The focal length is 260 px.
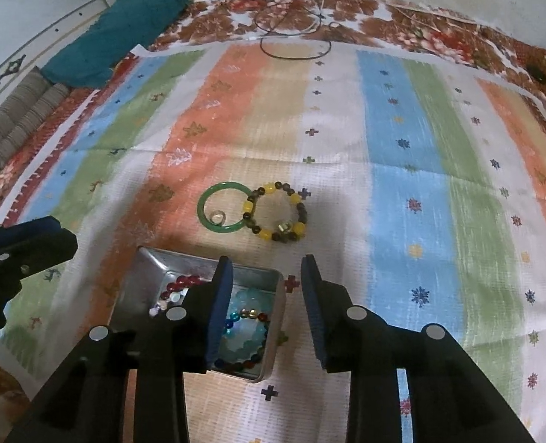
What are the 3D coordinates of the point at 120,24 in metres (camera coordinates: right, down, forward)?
(-0.504, -0.634, 0.569)

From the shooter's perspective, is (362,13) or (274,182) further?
(362,13)

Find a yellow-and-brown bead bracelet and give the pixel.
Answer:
[276, 217]

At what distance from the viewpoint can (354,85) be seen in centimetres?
43.5

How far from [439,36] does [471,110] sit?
14.72 inches

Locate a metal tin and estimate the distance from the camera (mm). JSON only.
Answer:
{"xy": [152, 264], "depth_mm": 245}

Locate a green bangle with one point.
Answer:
(201, 208)

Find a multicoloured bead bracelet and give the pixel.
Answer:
(246,358)

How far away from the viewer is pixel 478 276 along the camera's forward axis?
9.37 inches

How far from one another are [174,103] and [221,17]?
486 millimetres

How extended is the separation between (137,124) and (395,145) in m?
0.453

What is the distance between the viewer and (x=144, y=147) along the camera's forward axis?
1.271 feet

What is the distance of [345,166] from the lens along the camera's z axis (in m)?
0.332

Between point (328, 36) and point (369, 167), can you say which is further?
point (328, 36)

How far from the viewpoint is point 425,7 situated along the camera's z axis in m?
0.562

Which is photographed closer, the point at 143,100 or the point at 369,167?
the point at 369,167

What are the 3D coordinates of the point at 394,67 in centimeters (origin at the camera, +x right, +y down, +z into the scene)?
(27.5, -34.0, 47.1)

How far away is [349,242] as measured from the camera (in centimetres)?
28.0

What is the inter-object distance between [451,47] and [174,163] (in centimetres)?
81.2

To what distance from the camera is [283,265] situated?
27.7 centimetres

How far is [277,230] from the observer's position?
299 mm
